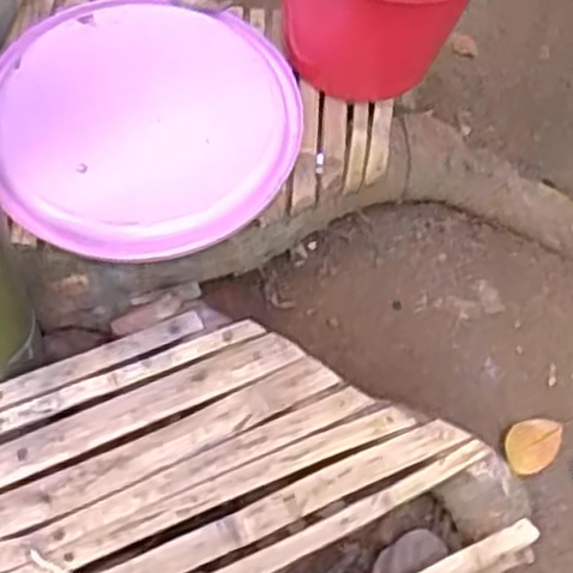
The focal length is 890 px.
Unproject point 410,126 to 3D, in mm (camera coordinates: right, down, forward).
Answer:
(172, -222, 1224)

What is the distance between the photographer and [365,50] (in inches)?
40.93

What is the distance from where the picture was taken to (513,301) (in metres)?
1.30

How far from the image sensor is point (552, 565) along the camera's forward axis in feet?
3.83

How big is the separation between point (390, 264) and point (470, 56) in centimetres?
45.2

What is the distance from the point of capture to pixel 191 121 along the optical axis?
3.546 ft

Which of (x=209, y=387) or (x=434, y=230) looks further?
(x=434, y=230)

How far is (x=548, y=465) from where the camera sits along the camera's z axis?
1219 mm

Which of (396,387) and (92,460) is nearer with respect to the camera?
(92,460)

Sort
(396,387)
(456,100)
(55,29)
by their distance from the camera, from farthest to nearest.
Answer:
1. (456,100)
2. (396,387)
3. (55,29)

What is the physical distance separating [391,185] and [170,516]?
51.1 cm

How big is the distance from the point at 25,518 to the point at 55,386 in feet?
0.48

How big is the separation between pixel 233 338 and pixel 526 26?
2.992 ft

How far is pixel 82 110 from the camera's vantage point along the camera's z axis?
108.3cm

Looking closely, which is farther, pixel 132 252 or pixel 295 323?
pixel 295 323

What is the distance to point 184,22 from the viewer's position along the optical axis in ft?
3.73

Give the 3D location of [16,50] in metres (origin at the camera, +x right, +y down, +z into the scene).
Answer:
(-0.337, -0.293, 1.093)

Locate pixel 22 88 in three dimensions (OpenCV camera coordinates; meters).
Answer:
(-0.323, -0.242, 1.073)

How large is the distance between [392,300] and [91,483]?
0.54 m

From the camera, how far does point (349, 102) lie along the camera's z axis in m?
1.15

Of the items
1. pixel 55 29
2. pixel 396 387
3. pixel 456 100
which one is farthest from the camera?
pixel 456 100

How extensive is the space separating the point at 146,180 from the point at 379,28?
1.049 feet

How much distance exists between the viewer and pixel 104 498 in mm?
927
